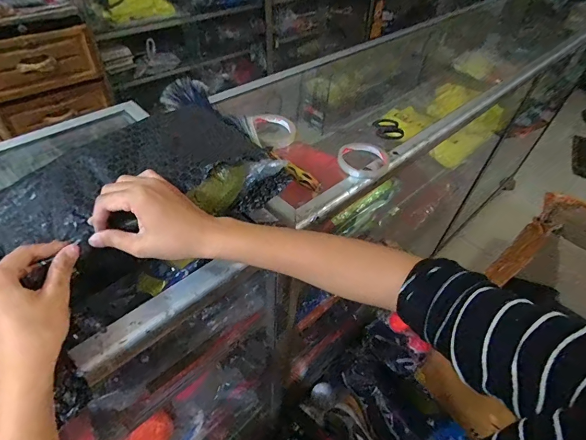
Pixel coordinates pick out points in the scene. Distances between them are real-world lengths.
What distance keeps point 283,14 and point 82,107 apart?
1.371 m

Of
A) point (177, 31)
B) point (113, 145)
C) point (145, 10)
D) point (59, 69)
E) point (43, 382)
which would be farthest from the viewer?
point (177, 31)

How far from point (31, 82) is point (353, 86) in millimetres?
1584

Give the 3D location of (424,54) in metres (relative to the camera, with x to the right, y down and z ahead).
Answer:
(0.497, -0.625, 1.369)

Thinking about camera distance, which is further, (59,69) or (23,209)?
(59,69)

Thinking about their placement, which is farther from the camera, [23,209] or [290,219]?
[290,219]

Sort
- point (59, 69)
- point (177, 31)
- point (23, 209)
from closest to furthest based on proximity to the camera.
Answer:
point (23, 209), point (59, 69), point (177, 31)

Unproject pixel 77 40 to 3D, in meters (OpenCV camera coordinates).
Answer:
(-0.806, -0.671, 1.358)

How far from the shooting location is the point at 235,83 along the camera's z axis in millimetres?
2244

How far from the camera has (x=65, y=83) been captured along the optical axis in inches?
55.22

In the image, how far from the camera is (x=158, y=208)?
1.107 feet

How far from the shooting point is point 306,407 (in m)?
1.144

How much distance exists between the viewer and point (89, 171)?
1.339ft

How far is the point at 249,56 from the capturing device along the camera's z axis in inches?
88.26

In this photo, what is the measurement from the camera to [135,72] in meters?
1.783

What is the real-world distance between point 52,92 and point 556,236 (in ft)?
5.781

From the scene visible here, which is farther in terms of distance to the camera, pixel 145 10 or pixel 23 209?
pixel 145 10

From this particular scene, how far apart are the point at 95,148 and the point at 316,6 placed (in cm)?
237.2

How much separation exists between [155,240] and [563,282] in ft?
3.817

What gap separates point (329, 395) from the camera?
3.940 ft

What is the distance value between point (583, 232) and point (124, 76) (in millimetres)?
1908

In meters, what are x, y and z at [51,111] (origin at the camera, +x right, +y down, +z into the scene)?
(-0.942, -0.425, 1.418)

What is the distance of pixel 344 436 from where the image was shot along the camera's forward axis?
1078mm
